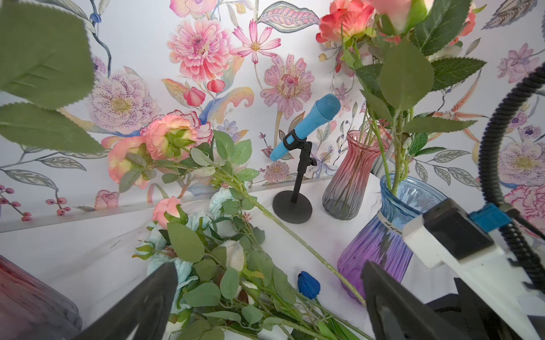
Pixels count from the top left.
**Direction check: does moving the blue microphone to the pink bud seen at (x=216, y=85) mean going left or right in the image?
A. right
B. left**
B

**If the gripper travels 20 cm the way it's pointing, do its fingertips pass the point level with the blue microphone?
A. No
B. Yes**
A

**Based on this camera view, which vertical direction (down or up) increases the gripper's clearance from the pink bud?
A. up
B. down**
B

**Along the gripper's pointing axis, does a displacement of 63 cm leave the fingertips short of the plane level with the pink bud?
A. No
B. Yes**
A

